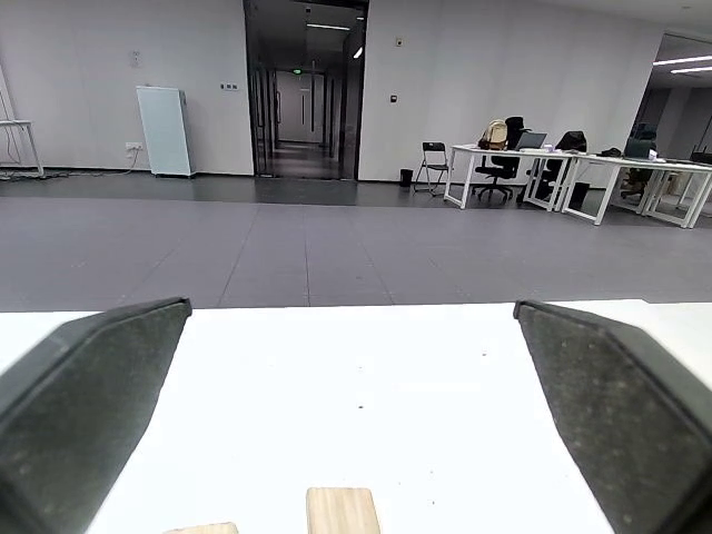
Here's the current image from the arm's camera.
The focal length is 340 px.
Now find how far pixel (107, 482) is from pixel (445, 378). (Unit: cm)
28.3 centimetres
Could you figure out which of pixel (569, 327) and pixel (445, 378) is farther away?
pixel (445, 378)
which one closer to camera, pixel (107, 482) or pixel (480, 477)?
pixel (107, 482)
